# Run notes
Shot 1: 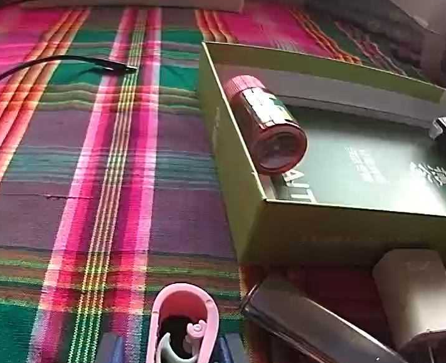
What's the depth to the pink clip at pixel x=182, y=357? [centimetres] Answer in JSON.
{"value_cm": 11.0}
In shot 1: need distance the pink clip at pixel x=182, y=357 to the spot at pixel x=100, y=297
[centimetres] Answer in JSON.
{"value_cm": 4.1}
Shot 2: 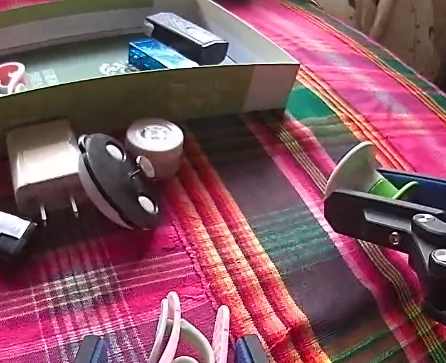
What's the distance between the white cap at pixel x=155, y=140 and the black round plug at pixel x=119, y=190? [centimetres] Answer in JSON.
{"value_cm": 3.9}
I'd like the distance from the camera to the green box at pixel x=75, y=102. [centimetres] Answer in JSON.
{"value_cm": 17.5}
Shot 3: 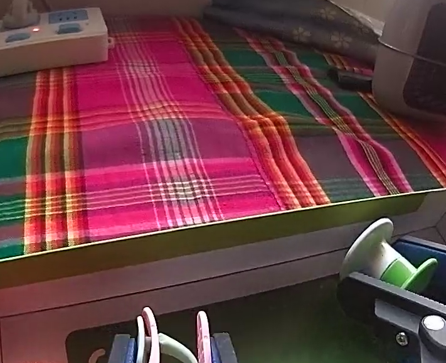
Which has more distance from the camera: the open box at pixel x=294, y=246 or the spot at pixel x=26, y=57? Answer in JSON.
{"value": "spot at pixel x=26, y=57"}
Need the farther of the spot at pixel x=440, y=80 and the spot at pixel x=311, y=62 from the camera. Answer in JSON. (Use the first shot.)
{"value": "spot at pixel x=440, y=80"}
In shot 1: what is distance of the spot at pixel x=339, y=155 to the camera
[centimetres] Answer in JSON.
{"value_cm": 22.7}
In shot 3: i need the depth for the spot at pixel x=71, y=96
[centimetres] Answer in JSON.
{"value_cm": 24.6}
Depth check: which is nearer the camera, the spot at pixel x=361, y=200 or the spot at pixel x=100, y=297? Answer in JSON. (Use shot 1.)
{"value": "spot at pixel x=100, y=297"}
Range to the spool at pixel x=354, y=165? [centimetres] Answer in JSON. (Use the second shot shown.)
{"value_cm": 16.1}
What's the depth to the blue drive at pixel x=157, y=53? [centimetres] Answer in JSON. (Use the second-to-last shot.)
{"value_cm": 24.8}
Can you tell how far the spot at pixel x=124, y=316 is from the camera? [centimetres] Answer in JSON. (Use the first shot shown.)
{"value_cm": 12.8}
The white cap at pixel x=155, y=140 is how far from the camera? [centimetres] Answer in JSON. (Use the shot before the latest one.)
{"value_cm": 17.5}
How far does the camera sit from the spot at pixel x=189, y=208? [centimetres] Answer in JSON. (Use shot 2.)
{"value_cm": 17.4}
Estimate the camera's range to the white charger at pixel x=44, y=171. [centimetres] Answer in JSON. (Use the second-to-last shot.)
{"value_cm": 14.6}
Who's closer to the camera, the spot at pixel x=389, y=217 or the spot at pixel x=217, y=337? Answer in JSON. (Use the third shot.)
{"value": "spot at pixel x=217, y=337"}
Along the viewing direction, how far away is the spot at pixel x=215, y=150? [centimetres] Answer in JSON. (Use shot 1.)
{"value_cm": 19.7}
